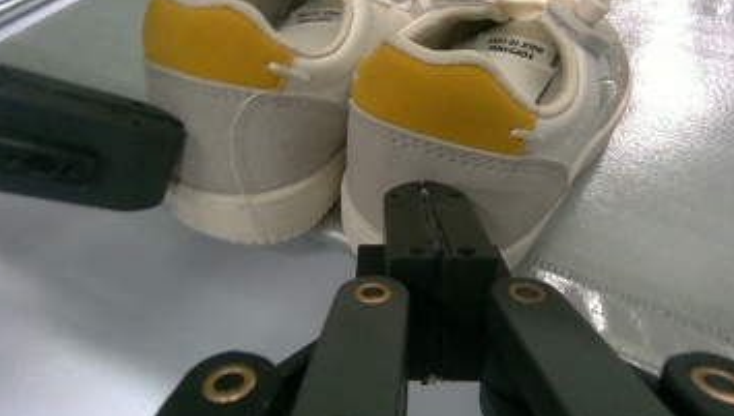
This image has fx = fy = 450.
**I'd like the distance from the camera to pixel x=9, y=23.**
About 0.258 m

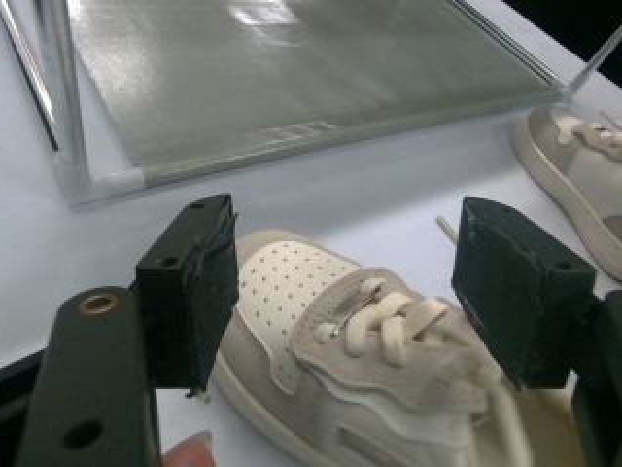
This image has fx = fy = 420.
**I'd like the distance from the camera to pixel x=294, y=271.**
About 0.163 m

